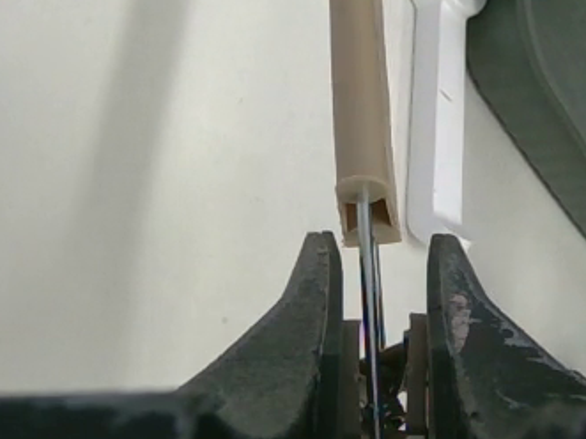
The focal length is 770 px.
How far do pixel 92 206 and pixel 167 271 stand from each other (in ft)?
0.13

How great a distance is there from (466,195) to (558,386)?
0.41 m

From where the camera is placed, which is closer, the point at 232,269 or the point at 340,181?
the point at 340,181

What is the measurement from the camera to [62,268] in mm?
292

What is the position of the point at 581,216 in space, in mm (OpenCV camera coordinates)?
(221, -1, 562)

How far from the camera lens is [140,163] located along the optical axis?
31.9 cm

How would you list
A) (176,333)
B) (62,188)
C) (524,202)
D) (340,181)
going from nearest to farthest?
(340,181) → (62,188) → (176,333) → (524,202)

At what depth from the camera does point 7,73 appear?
11.26 inches

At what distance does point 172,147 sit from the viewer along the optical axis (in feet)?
1.08

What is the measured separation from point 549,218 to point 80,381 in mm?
381

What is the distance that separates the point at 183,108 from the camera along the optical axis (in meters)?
0.34

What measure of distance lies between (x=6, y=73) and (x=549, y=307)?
15.66 inches

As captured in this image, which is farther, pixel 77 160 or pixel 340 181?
pixel 77 160

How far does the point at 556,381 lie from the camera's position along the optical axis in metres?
0.08

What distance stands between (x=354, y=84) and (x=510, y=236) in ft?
1.27

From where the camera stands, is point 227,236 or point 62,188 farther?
point 227,236

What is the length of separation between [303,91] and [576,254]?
0.30 m

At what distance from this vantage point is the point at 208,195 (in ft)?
1.11

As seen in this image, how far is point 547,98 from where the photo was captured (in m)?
0.47

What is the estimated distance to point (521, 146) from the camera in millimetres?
529

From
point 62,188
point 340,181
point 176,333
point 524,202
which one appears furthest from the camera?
point 524,202

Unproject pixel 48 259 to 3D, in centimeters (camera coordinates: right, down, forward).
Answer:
(-8.5, 1.3, 28.8)

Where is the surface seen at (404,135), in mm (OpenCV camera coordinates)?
(66, -50, 444)
